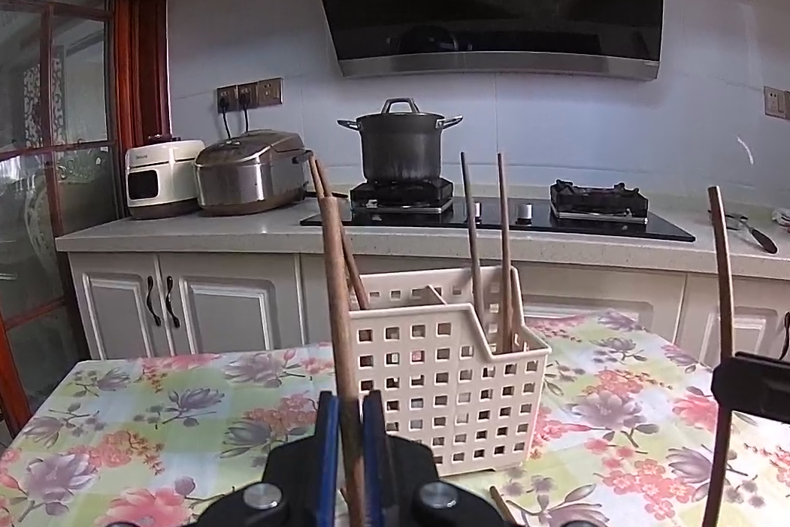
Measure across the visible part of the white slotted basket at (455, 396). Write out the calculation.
True size ≈ 16.1 cm
Edge pixels: (444, 269), (460, 473)
Apparent size = √((460 - 444)² + (473 - 269)²) = 205 px
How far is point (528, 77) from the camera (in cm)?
115.0
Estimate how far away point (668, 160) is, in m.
1.075
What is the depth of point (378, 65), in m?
1.192
